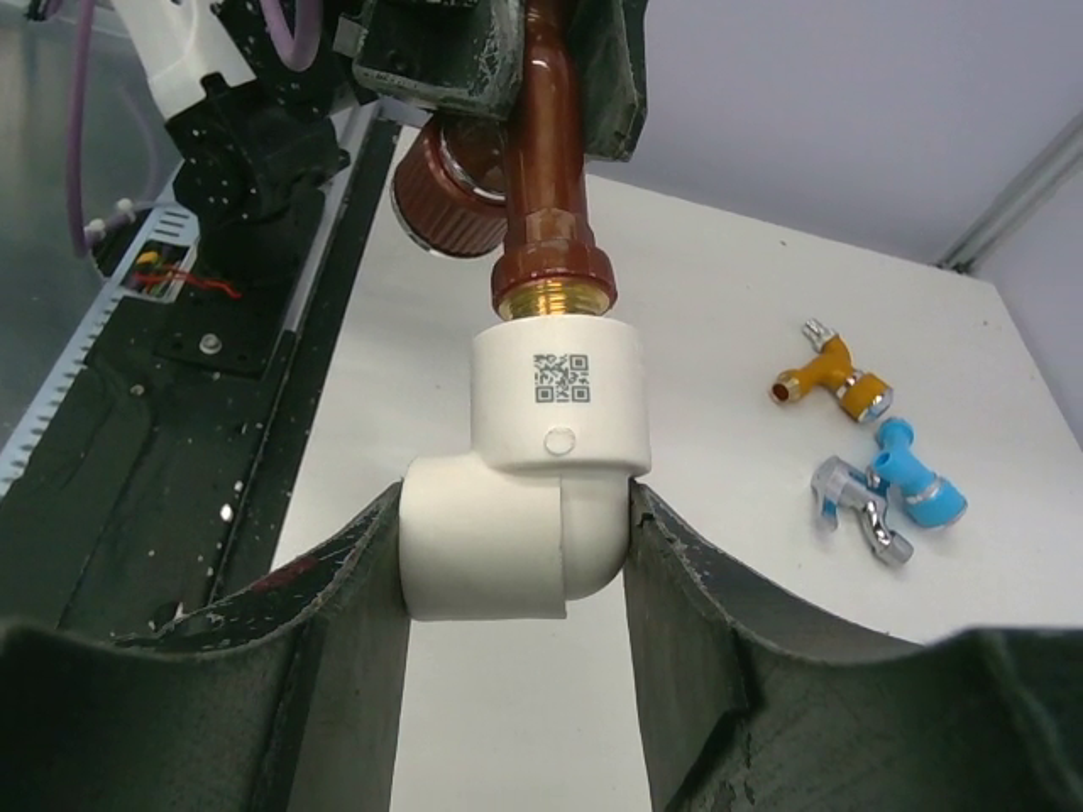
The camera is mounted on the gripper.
<question>Can the hand, opened 110mm, get around the white elbow fitting near (513,525)?
Options: Yes | No</question>
<answer>Yes</answer>
<question>The white elbow fitting near (513,525) — depth?
Options: 219mm | 124mm</question>
<answer>124mm</answer>
